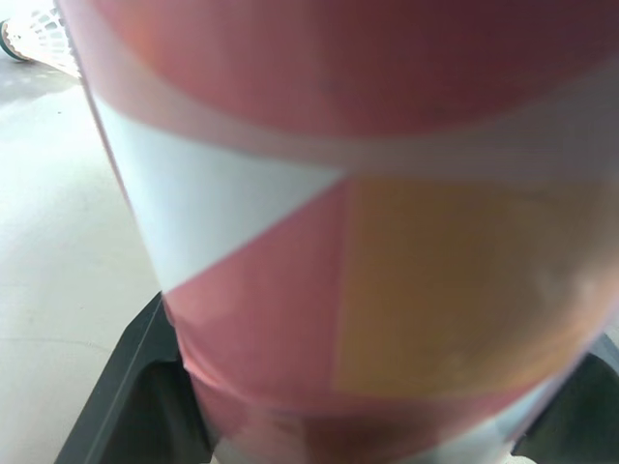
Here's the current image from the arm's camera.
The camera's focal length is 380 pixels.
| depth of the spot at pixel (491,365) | 60 millimeters |
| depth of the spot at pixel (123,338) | 67 millimeters |
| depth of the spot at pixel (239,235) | 61 millimeters |
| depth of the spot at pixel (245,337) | 61 millimeters |
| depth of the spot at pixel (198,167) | 64 millimeters |
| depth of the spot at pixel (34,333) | 113 millimeters |
